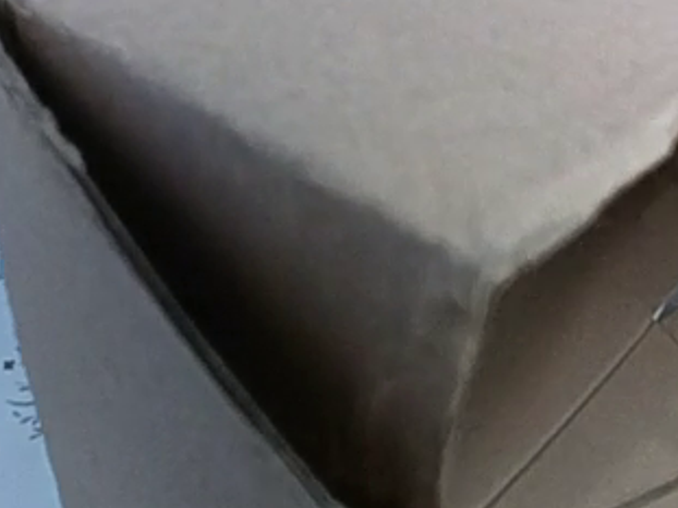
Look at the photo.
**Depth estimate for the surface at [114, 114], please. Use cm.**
roughly 6.5 centimetres

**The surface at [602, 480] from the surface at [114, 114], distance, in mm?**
roughly 238 millimetres

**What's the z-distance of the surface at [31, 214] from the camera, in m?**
roughly 0.076 metres

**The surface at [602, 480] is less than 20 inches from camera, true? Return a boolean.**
true

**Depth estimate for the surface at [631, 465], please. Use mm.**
roughly 256 millimetres

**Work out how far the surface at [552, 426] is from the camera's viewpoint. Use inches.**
roughly 10.2 inches

